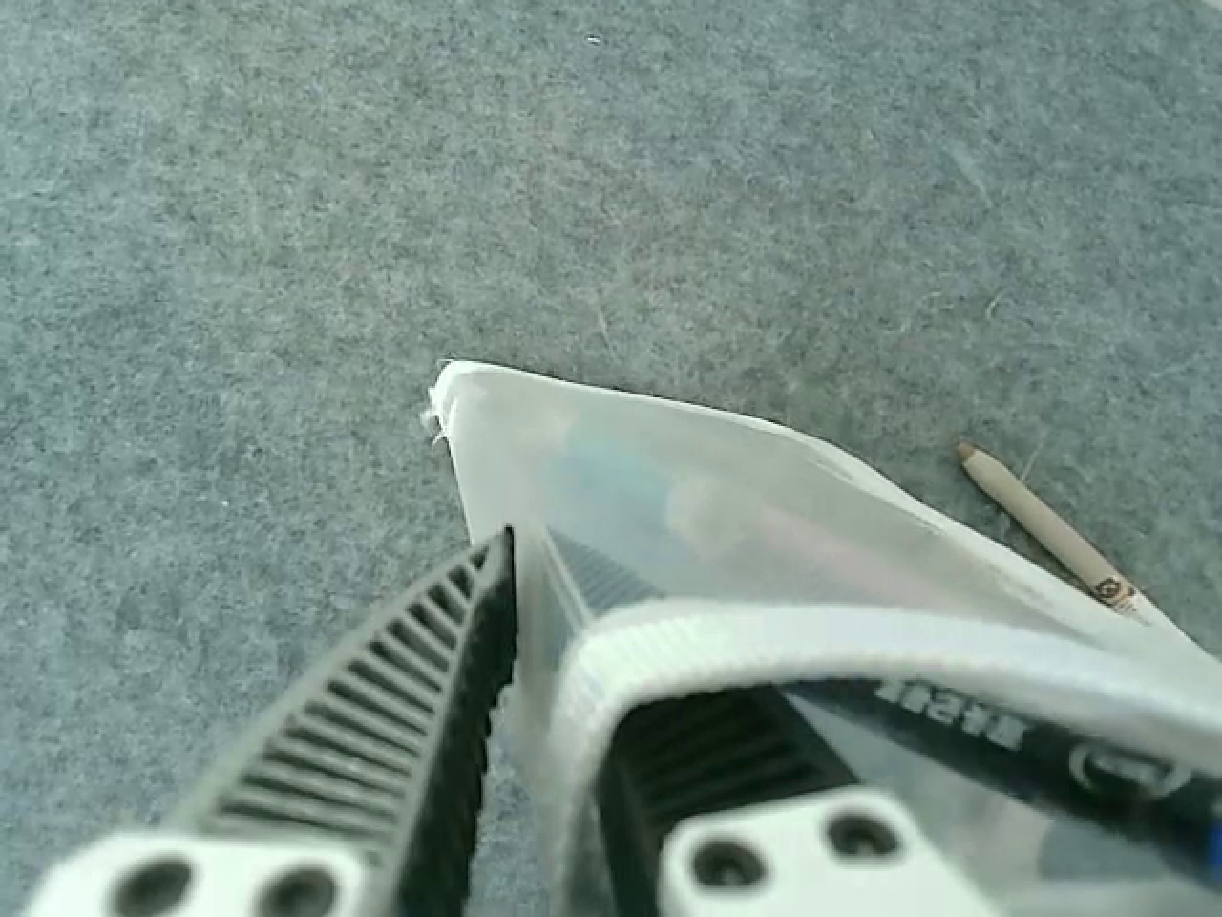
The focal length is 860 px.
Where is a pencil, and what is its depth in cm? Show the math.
Location: (1041, 520)
Endpoints: (960, 446), (1149, 623)
Size in pixels = √((1149 − 960)² + (623 − 446)²) = 259 px
Real size ≈ 8.5 cm
Depth = focal length × real size / size in pixels = 860 × 8.5 / 259 = 28.2 cm
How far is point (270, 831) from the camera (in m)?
0.08
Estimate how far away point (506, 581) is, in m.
0.13
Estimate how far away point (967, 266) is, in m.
0.30
